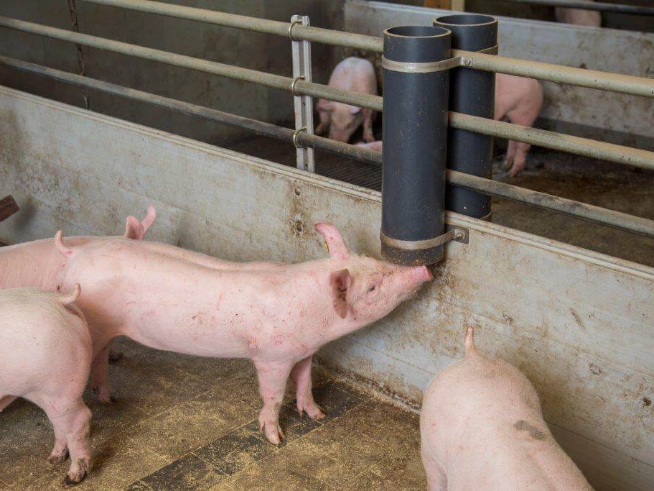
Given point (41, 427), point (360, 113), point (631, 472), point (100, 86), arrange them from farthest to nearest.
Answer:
point (360, 113), point (100, 86), point (41, 427), point (631, 472)

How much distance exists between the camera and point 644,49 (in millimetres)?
5831

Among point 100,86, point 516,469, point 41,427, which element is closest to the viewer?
point 516,469

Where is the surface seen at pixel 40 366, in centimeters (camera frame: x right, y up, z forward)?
(-95, -40, 285)

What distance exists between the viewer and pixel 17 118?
15.4 ft

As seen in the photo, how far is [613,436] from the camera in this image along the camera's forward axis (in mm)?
2852

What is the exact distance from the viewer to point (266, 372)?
3.23 m

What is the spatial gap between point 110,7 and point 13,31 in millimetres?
702

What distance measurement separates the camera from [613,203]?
204 inches

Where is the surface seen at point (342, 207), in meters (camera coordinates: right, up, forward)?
(0.06, 0.15, 3.41)

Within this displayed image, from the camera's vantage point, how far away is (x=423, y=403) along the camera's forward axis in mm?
2642

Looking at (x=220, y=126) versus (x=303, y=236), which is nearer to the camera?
(x=303, y=236)

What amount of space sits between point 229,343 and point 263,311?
0.21 m

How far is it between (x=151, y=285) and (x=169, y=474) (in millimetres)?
693

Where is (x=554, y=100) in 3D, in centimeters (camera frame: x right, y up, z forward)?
(166, 106, 624)

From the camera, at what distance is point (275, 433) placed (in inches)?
129

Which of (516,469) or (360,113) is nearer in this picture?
(516,469)

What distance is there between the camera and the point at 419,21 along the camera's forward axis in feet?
21.2

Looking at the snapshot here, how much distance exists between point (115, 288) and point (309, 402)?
88 centimetres

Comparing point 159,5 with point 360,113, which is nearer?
point 159,5

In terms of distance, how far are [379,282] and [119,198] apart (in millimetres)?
1775

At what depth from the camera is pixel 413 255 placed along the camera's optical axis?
300 centimetres

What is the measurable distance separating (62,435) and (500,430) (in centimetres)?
166
